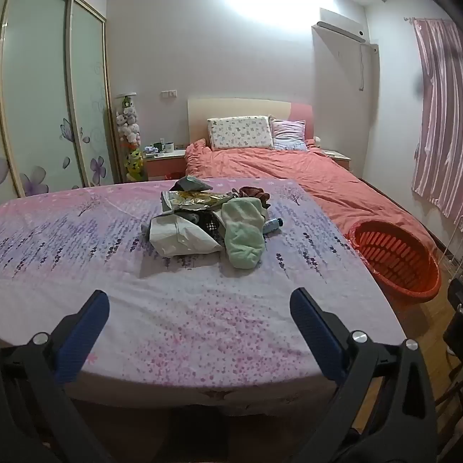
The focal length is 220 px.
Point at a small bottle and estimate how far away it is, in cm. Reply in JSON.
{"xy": [273, 225], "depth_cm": 38.7}
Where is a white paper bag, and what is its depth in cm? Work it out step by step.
Location: (181, 239)
Endpoints: (183, 218), (186, 255)
Apparent span = √((186 − 183)² + (255 − 218)²) = 37 px
Real span ≈ 6.0 cm
Depth = focal length × real span ÷ apparent span = 220 × 6.0 ÷ 37 = 35.7 cm
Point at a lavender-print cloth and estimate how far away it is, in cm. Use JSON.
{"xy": [60, 242], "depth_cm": 39.5}
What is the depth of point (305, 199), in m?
0.511
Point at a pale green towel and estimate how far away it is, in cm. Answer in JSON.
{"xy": [245, 232], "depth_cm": 32.9}
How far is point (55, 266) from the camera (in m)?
0.330
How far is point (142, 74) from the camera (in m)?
1.785
